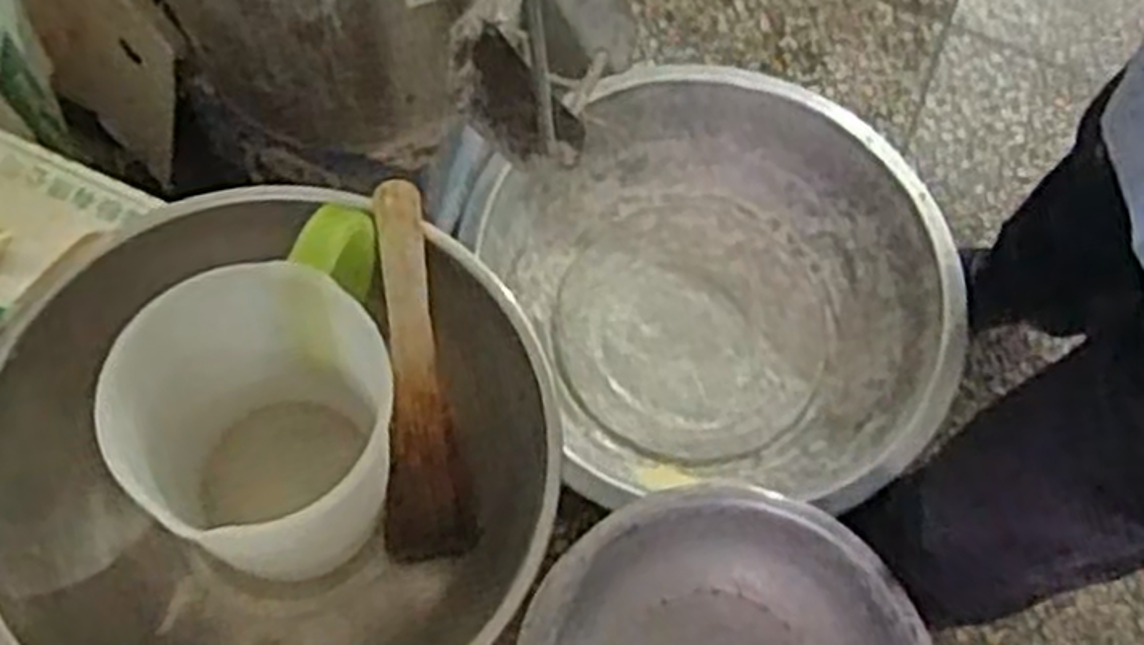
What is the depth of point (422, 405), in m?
0.63
